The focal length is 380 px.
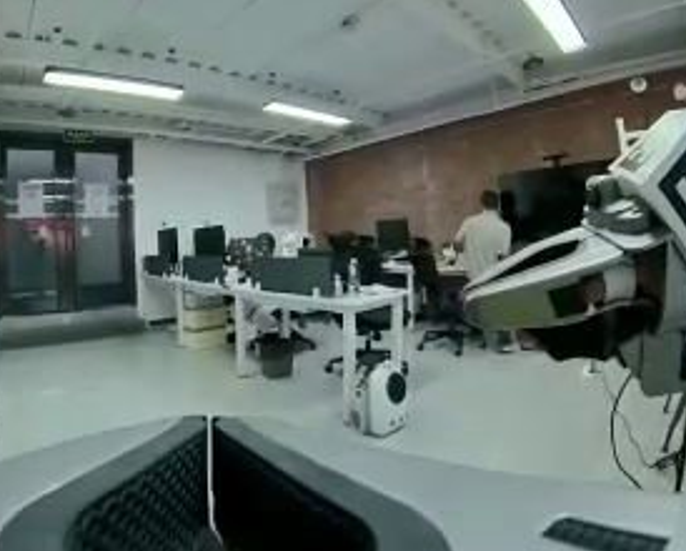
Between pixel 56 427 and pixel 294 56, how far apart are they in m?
2.49

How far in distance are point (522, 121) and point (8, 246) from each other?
412.2cm

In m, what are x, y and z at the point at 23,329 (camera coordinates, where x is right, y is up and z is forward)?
(-2.481, -0.517, 2.290)

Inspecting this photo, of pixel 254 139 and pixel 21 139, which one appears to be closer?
pixel 21 139

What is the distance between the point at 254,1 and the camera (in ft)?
4.99

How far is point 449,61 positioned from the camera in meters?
2.47

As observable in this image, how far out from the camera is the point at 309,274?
5.612ft

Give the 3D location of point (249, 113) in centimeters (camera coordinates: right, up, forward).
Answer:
(-75.8, 140.6, 301.0)

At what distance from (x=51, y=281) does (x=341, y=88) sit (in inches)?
113.80

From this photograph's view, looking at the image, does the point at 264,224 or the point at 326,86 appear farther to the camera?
the point at 264,224

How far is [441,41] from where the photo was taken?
85.35 inches

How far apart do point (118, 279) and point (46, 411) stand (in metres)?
1.76

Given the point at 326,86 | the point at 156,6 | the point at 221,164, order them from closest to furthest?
the point at 156,6 < the point at 326,86 < the point at 221,164

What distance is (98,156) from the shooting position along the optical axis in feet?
8.79

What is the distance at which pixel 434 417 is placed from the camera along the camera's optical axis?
5.802ft

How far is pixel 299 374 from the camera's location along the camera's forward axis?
7.381 ft

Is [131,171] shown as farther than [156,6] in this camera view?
Yes

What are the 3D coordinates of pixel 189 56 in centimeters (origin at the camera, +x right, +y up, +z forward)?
(-87.0, 135.0, 192.3)

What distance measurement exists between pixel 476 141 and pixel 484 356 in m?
1.65

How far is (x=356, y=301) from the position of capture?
1.67m

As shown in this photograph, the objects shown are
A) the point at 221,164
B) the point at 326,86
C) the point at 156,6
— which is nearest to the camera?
the point at 156,6

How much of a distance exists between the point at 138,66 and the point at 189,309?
1695 millimetres

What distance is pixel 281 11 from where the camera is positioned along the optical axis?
1.66m
